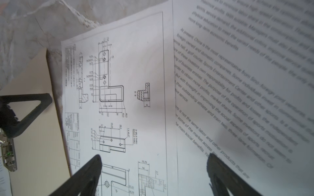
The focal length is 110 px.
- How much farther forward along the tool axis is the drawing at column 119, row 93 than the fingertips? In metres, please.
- ~0.078 metres.
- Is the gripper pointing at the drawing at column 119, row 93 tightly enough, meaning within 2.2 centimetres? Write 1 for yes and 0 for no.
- 0
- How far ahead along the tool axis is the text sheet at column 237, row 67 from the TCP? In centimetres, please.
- ~4.0 centimetres.
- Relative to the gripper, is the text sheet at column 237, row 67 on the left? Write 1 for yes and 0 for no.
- 0
